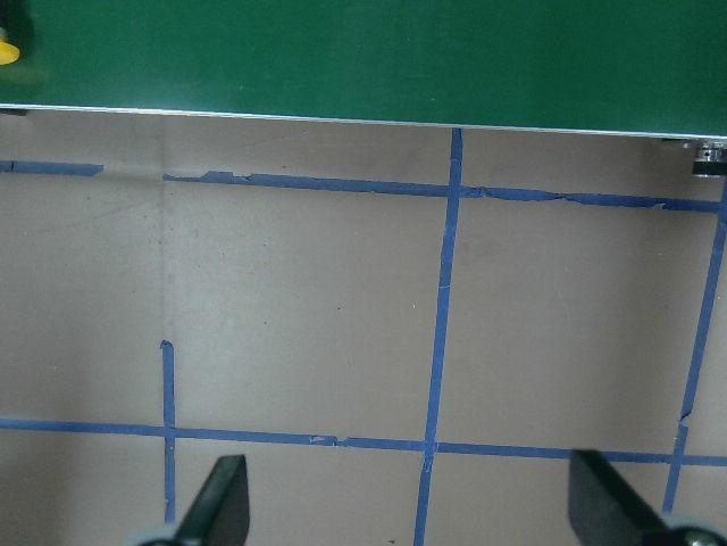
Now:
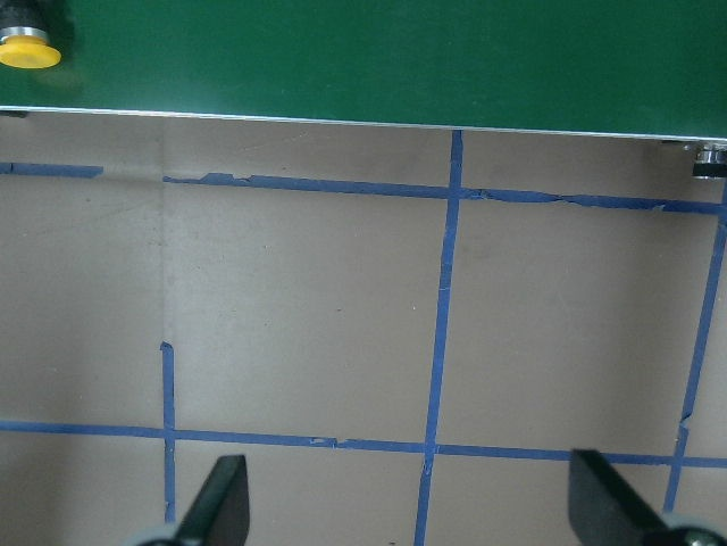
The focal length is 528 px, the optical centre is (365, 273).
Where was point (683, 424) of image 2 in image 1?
[682, 423]
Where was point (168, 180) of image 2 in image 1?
[168, 178]
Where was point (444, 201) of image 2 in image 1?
[444, 200]
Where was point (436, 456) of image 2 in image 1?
[436, 454]
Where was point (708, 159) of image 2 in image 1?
[707, 158]
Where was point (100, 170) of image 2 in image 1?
[100, 168]
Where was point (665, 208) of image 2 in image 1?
[664, 207]
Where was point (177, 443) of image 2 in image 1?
[177, 441]
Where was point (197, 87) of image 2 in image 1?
[197, 85]
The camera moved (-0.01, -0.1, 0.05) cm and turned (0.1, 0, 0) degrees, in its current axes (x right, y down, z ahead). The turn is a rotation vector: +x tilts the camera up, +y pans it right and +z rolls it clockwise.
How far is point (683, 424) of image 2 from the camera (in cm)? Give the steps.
Match in image 1: (682, 423)
Lens distortion: small
With the camera's turn undone = (682, 423) rotated by (-0.1, 0, 0) degrees = (682, 424)
Shift in x = 682 − 683 = -1 px, too small to triangulate
Depth ≈ 49.4 cm
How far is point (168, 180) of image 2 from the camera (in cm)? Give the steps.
Match in image 1: (168, 178)
Lens distortion: small
With the camera's turn undone = (168, 178) rotated by (-0.1, 0, 0) degrees = (168, 179)
Shift in y = 179 − 180 = -1 px, too small to triangulate
Depth ≈ 45.1 cm
